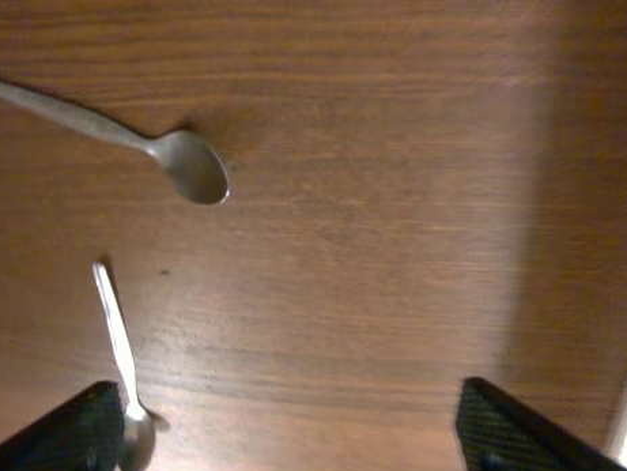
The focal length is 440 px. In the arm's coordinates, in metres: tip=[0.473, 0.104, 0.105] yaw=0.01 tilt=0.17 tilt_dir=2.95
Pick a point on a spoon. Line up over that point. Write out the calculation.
Spoon: pixel (181, 151)
Where the gripper would land: (335, 220)
Gap right in the picture ≈ -0.069 m
Gap up in the picture ≈ 0.028 m
Picture right, in the arm's axes = (cos(yaw), sin(yaw)) = (cos(0.01), sin(0.01)) = (1.000, 0.010)
Picture up, in the arm's axes = (-sin(yaw), cos(yaw)) = (-0.010, 1.000)
Move = gap right × picture right + gap up × picture up = -0.069 × (1.000, 0.010) + 0.028 × (-0.010, 1.000) = (-0.069, 0.027) m
New position = tip + move = (0.473, 0.104) + (-0.069, 0.027) = (0.404, 0.131) m
Length of the move = √((-0.069)² + 0.027²) = 0.074 m
Lined up before moving (within 0.02 m)? 0.074 ≥ 0.02, so no
